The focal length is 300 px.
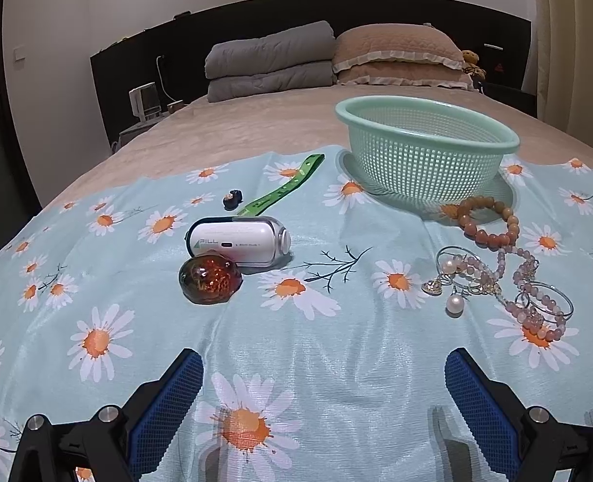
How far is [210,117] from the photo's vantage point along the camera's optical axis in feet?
2.878

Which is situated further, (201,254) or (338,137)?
(338,137)

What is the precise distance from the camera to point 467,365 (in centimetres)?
8.5

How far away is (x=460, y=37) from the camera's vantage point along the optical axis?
1.319 metres

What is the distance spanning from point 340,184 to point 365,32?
1.377 meters

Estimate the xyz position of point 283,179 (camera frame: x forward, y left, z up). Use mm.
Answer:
(344, 16, 72)

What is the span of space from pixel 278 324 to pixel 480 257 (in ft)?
0.547

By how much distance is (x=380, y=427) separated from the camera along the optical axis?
118 mm

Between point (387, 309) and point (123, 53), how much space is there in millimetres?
2313

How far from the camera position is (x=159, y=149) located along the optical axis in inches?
24.16

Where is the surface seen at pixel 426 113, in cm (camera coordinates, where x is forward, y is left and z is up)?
(36.9, -17.8, 18.5)

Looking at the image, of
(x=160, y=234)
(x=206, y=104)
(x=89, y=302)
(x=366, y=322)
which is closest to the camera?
(x=366, y=322)

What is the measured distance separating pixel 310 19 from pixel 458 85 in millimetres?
910

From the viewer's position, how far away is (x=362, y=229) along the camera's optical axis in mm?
243

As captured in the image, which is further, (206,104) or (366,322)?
(206,104)

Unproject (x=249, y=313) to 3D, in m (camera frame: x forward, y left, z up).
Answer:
(0.183, 0.030, -0.045)

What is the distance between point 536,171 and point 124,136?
1874 mm

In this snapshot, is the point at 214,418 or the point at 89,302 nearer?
the point at 214,418

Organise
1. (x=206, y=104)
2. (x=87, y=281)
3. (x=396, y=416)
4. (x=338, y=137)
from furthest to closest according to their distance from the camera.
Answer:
(x=206, y=104), (x=338, y=137), (x=87, y=281), (x=396, y=416)

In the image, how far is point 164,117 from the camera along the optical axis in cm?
149.5

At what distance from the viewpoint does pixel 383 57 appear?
3.887ft

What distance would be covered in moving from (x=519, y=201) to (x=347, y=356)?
0.911 feet

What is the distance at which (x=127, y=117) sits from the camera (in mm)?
1789
